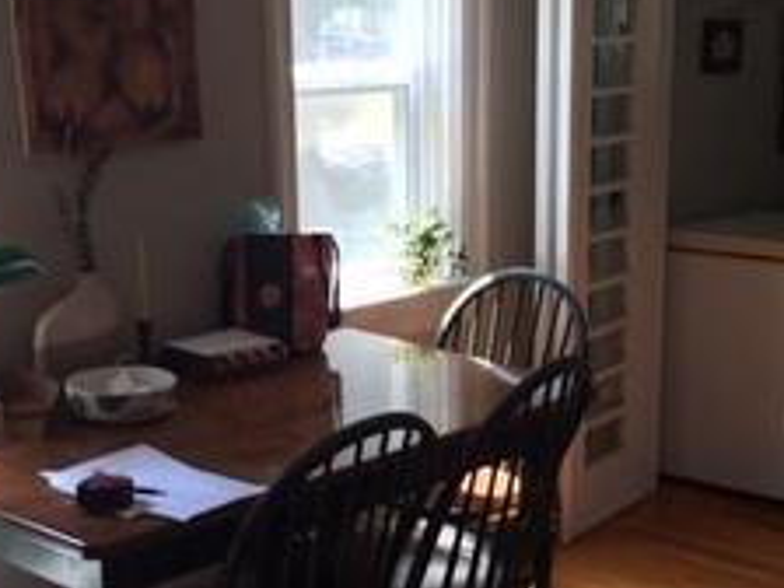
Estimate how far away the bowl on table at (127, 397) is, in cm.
276.8
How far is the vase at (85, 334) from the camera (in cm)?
292.0
